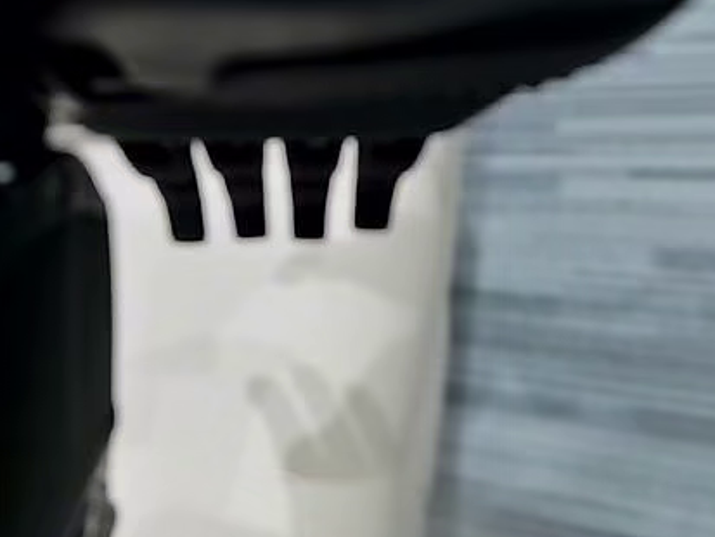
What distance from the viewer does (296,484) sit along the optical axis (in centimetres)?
27.6

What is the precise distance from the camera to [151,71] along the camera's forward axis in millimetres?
59

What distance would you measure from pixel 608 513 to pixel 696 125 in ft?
1.699

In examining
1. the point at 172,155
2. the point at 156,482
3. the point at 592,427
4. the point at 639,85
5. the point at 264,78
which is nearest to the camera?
the point at 264,78

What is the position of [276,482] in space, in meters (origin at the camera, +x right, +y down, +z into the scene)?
(-0.042, 0.108, 0.271)

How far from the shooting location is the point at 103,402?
3.78 inches

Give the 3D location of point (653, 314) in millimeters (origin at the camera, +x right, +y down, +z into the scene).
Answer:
(348, 52, 670)

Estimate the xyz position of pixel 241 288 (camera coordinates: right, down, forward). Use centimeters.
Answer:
(-6.9, 1.2, 30.7)

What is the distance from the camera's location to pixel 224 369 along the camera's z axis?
0.288m

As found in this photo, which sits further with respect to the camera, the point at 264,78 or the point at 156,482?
the point at 156,482

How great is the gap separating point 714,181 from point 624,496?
1.352 ft

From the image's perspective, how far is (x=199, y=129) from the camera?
0.243 feet

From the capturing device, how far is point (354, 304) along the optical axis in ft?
1.031

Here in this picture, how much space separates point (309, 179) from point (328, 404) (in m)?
0.201

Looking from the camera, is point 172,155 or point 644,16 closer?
point 644,16

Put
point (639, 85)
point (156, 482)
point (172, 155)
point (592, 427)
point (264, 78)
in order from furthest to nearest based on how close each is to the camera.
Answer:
point (639, 85), point (592, 427), point (156, 482), point (172, 155), point (264, 78)

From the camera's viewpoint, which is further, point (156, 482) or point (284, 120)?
point (156, 482)

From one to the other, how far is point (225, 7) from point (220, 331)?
263 mm

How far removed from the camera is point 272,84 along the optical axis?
0.064 m

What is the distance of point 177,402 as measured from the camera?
0.930 feet

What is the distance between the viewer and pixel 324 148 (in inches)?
4.30

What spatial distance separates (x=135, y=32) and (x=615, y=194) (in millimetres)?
788

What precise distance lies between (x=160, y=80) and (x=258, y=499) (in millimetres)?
249
